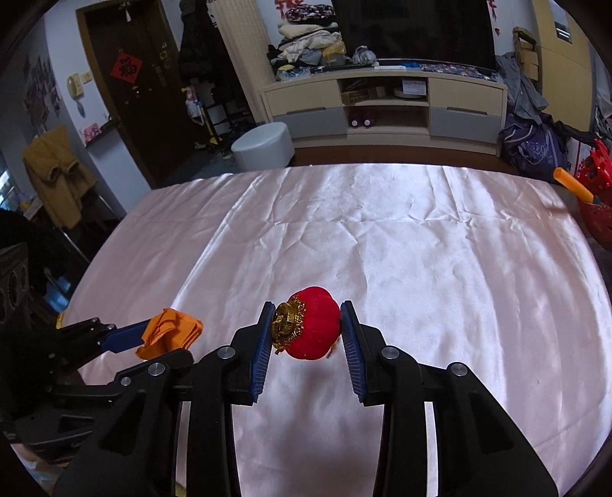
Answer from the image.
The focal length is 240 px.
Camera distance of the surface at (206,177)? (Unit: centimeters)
about 155.7cm
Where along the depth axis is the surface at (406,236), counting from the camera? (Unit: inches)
about 10.7in
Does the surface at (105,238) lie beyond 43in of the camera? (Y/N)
Y
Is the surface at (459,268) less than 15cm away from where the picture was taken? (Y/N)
N
